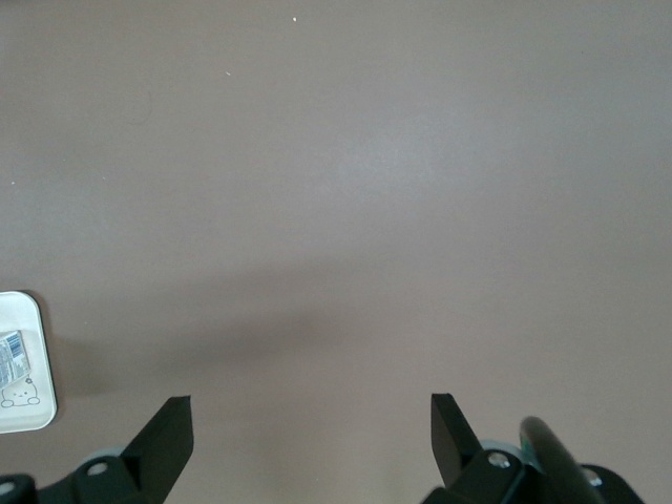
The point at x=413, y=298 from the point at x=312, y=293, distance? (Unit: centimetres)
15 centimetres.

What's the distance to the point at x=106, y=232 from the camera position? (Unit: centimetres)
61 centimetres.

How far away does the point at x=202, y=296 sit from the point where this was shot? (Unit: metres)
0.62 metres.

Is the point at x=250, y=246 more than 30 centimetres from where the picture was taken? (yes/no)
Yes.

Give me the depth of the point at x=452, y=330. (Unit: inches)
25 inches.

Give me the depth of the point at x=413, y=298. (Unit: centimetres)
62 centimetres.

